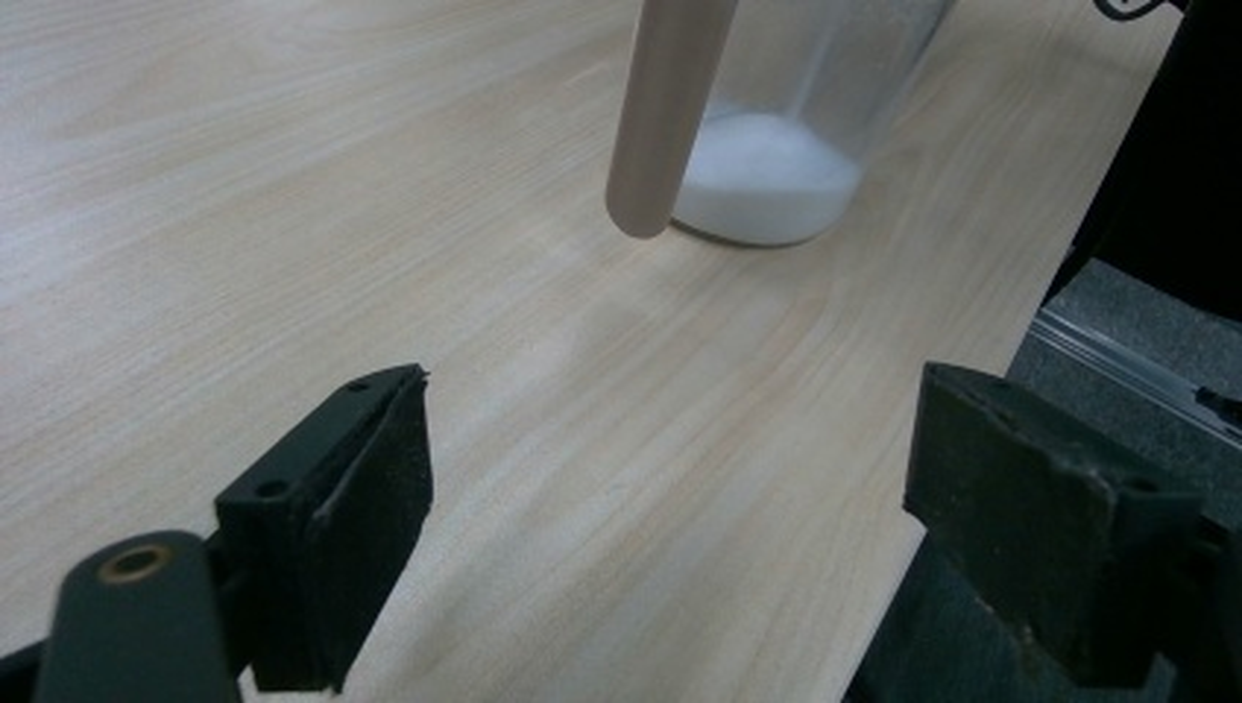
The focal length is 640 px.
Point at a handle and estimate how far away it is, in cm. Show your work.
Position in the image: (640, 191)
Edges: (624, 101), (698, 122)
Size in the image = √((698 - 624)² + (122 - 101)²) = 77 px
Physical size ≈ 1.6 cm
Distance from the camera = focal length × physical size / size in the image = 640 × 1.6 / 77 = 13.3 cm
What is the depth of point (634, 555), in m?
0.13
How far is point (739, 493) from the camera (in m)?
0.14
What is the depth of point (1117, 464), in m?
0.06
